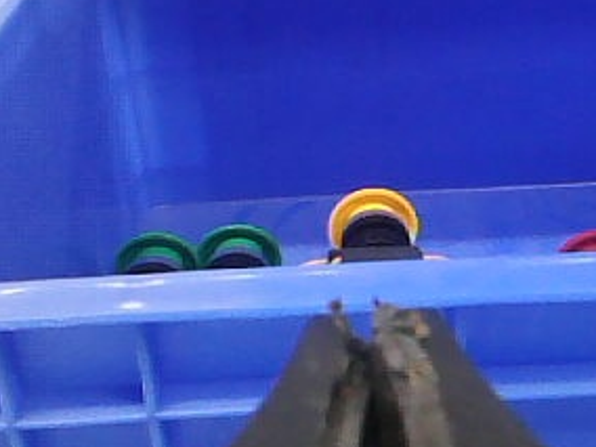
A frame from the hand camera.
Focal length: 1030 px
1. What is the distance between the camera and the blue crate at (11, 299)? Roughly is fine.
Around 0.21 m.
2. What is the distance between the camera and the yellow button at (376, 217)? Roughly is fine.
Around 0.42 m.
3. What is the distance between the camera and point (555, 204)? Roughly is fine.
Around 0.52 m.
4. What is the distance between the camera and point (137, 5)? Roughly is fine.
Around 0.49 m.
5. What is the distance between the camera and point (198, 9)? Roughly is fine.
Around 0.49 m.
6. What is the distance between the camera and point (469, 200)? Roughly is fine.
Around 0.53 m.
